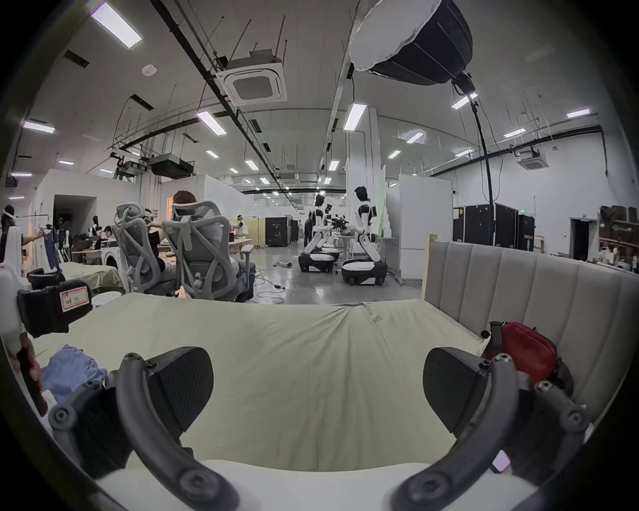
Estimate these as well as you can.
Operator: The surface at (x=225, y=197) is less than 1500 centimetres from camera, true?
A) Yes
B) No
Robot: A) Yes
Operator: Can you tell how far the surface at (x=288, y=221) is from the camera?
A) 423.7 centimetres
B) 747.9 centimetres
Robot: B) 747.9 centimetres
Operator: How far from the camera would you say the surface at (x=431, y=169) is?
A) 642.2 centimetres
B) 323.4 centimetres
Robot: A) 642.2 centimetres
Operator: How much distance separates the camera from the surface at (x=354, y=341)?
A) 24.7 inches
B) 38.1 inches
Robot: A) 24.7 inches
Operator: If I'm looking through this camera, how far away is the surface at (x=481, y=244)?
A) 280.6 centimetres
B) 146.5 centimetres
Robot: A) 280.6 centimetres
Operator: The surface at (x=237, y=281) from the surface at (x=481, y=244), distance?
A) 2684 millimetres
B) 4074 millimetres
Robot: B) 4074 millimetres
